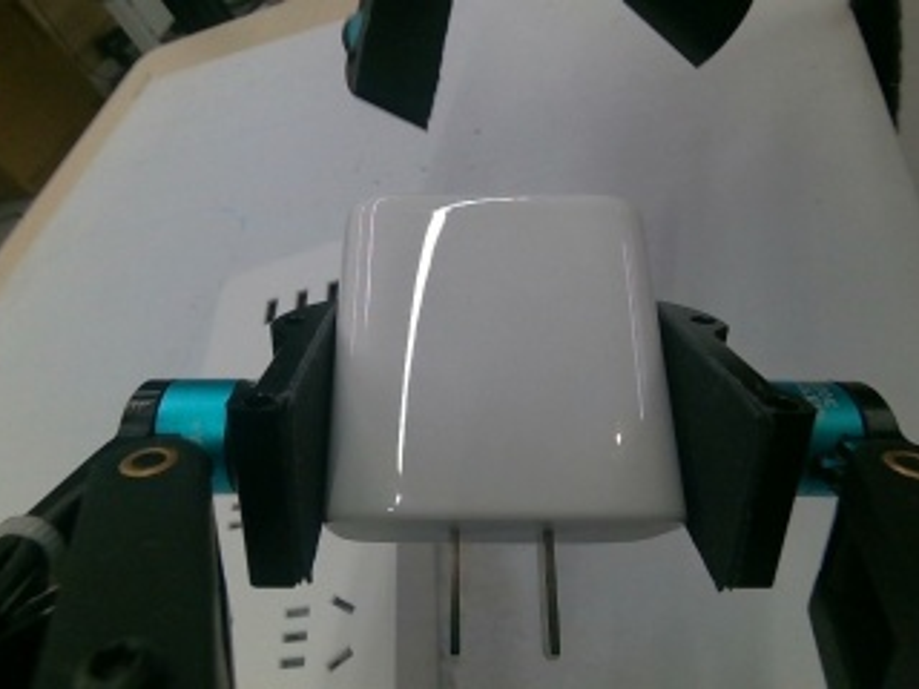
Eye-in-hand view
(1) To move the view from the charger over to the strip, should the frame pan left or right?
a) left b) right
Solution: a) left
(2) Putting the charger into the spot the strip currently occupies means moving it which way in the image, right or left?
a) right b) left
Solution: b) left
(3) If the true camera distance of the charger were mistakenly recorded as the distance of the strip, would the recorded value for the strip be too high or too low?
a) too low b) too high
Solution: a) too low
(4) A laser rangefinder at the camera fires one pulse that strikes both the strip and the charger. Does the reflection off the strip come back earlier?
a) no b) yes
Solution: a) no
